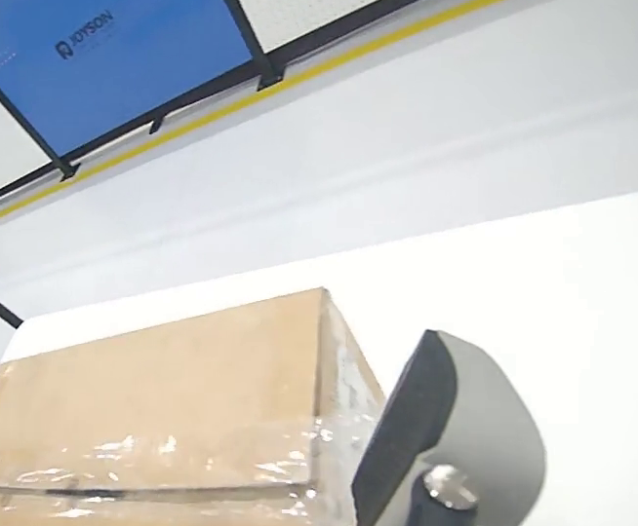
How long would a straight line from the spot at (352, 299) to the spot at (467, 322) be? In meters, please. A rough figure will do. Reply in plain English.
Approximately 0.11 meters.

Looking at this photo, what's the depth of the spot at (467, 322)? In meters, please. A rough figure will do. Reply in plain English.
0.42 meters, roughly.

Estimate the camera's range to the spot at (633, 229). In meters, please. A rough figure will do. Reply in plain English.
Maybe 0.42 meters.

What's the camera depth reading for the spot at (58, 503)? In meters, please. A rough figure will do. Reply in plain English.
Somewhere near 0.24 meters.

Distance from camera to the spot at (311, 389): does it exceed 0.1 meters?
yep

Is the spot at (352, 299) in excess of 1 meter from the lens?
nope

